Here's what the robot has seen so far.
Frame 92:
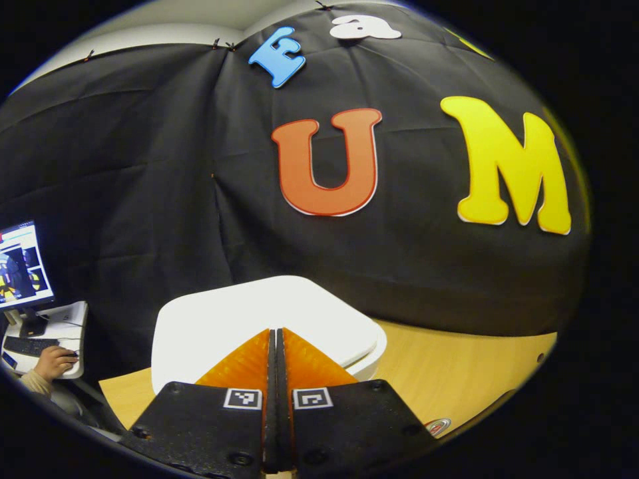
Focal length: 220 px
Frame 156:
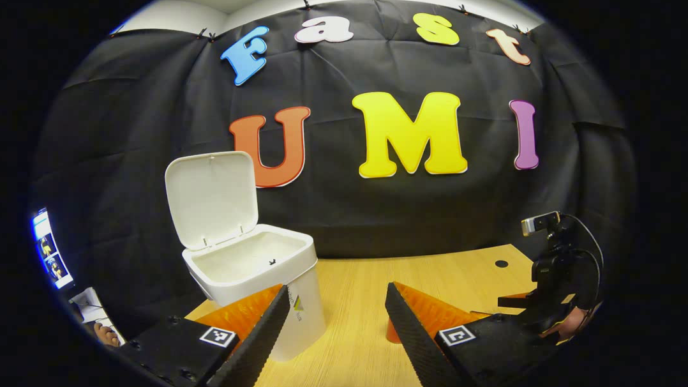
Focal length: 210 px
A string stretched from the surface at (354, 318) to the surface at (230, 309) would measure 0.440 m.
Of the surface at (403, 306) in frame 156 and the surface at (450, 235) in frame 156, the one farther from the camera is the surface at (450, 235) in frame 156.
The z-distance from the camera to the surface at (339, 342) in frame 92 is 0.153 m.
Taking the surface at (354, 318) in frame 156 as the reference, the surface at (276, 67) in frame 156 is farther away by 0.172 m.
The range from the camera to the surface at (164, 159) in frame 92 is 0.533 m.
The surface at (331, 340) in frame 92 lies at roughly 0.154 m from the camera.
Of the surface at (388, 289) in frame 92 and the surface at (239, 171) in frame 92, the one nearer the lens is the surface at (388, 289) in frame 92.
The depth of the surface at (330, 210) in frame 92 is 0.506 m.
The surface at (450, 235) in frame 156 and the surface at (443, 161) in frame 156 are 0.286 m apart.
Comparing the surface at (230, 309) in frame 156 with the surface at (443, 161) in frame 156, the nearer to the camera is the surface at (230, 309) in frame 156.
